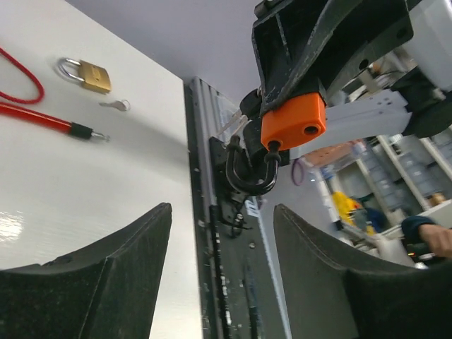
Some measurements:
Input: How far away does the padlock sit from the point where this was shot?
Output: 40.3 cm
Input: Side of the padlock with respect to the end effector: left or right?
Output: left
